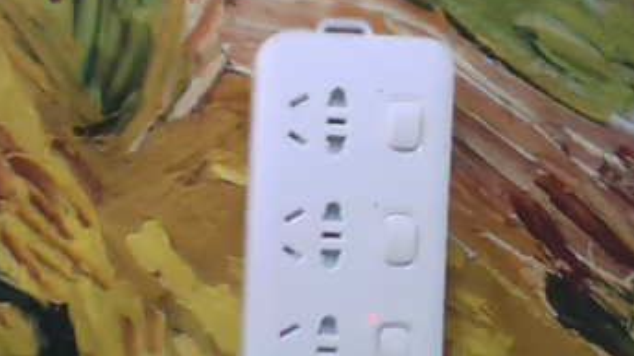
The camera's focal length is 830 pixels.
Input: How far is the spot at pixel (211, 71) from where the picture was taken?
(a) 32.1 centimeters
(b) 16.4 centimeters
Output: a
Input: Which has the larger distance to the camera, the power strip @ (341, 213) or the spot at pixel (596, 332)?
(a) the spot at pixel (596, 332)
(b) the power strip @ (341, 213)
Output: a
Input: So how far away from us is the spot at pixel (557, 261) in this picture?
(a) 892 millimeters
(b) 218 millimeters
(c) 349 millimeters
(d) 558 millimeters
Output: c
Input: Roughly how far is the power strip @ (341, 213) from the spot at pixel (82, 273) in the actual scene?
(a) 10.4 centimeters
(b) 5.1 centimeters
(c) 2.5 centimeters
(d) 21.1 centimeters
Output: a
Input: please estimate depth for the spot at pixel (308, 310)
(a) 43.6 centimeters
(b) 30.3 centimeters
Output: b
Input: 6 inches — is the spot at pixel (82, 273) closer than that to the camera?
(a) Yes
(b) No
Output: b
